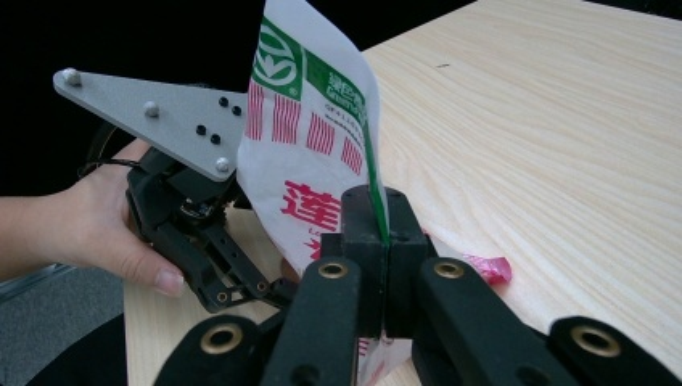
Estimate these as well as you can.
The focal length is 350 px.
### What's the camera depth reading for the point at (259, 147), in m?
0.131 metres

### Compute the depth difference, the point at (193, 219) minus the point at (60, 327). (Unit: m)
-0.848 metres

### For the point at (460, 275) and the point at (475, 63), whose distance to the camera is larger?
the point at (475, 63)

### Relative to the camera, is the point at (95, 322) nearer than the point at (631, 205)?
no

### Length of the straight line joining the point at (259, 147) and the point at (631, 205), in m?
0.251 metres

